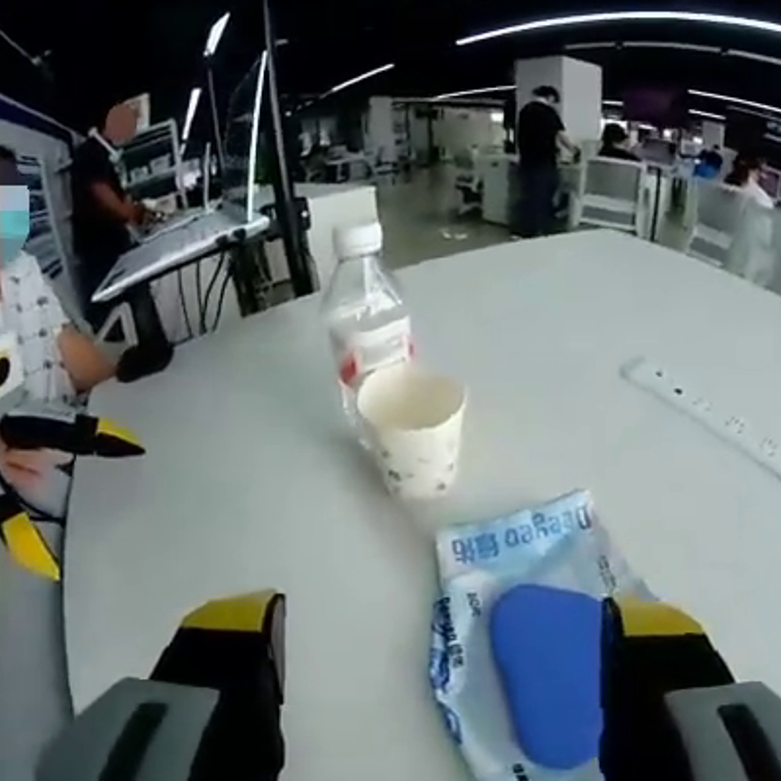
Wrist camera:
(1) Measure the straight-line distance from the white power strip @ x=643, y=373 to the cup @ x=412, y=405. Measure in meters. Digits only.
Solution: 0.272
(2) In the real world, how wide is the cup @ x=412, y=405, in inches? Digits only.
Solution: 2.2
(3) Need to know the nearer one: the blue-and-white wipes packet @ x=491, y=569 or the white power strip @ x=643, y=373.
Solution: blue-and-white wipes packet
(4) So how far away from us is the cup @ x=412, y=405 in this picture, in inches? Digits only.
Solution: 11.0
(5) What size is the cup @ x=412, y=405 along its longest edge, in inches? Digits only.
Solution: 3.7
